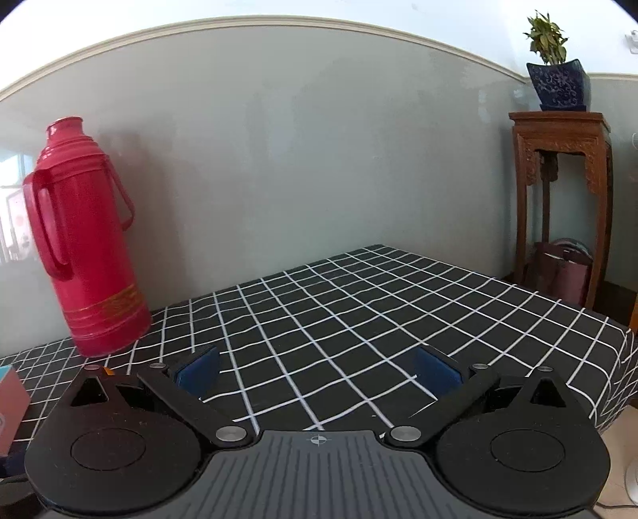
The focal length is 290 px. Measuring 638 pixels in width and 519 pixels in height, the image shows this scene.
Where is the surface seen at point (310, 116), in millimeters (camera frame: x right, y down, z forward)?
(-15, -320, 542)

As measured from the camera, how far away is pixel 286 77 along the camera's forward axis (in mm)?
500

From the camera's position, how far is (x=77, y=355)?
0.348 metres

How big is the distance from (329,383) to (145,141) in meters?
0.493

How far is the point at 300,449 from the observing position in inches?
2.07

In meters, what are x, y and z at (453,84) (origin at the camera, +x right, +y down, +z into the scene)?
(0.393, -0.554, 0.667)

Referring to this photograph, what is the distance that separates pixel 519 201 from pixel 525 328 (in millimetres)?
666

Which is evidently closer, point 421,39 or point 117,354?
point 117,354

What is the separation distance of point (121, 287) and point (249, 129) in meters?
0.357

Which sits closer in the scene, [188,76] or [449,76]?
[188,76]

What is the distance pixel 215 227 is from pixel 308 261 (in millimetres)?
202

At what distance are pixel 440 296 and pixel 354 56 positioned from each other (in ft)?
1.820

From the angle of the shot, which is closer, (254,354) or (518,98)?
(254,354)

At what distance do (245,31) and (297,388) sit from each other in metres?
0.634

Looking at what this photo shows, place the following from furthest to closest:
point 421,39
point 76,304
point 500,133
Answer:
point 500,133
point 421,39
point 76,304

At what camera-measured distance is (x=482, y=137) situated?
756 mm

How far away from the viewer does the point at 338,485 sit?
0.043 meters

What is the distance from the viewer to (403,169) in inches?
25.97

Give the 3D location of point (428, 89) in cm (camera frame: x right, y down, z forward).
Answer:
(29.1, -49.0, 63.8)

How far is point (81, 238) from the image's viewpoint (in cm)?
30.6

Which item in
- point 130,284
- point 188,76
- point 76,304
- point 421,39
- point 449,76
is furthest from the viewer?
point 449,76

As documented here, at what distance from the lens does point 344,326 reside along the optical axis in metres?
0.355

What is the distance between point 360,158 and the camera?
609 mm
